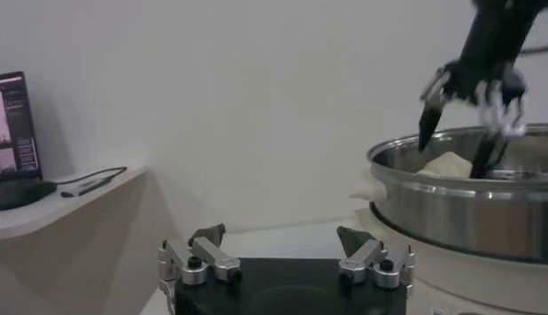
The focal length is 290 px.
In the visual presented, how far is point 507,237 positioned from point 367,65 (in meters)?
0.461

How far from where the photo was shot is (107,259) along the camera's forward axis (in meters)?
0.759

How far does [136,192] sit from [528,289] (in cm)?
73.1

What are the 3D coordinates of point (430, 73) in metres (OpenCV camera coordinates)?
(0.337, -0.179, 0.626)

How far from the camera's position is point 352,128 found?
660 millimetres

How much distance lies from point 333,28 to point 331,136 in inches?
9.09

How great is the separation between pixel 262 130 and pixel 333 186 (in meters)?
0.212

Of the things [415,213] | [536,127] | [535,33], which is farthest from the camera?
[535,33]

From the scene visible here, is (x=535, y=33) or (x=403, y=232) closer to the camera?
(x=403, y=232)

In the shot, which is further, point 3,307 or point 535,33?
point 3,307

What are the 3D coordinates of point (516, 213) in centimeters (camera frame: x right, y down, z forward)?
(20.7, 4.8, 24.7)

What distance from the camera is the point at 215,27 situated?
0.633 m

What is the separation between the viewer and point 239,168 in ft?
2.275

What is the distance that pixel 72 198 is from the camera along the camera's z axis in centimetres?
46.8

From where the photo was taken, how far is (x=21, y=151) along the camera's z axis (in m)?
0.641

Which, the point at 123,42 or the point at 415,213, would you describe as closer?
the point at 415,213

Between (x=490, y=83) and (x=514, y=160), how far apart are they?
0.757 ft

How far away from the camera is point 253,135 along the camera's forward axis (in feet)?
2.217

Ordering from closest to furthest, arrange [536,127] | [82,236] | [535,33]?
[536,127] < [535,33] < [82,236]

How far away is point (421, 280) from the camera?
0.324 meters

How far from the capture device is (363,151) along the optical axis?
671 mm

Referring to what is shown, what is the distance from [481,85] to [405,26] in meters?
0.373

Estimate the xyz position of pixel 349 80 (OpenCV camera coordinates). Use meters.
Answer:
(0.164, -0.167, 0.639)
